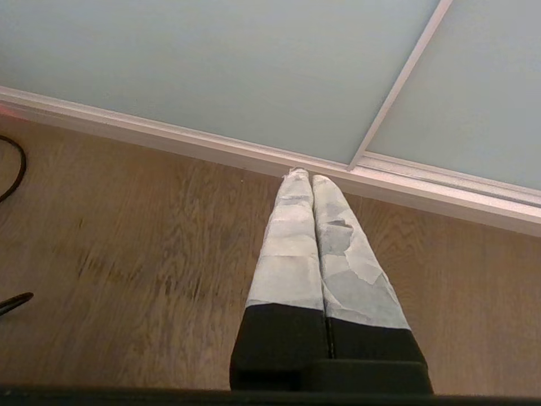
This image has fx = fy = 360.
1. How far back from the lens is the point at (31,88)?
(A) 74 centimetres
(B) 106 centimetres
A
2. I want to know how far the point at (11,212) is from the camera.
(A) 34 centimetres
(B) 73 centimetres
B
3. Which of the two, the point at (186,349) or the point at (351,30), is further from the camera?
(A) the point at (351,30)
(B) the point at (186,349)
B
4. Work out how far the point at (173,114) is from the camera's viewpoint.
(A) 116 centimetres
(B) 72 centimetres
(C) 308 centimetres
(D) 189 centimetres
B
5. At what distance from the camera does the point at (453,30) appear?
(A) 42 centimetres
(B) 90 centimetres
A
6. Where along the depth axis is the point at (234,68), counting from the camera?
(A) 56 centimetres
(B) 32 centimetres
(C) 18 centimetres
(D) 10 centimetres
A
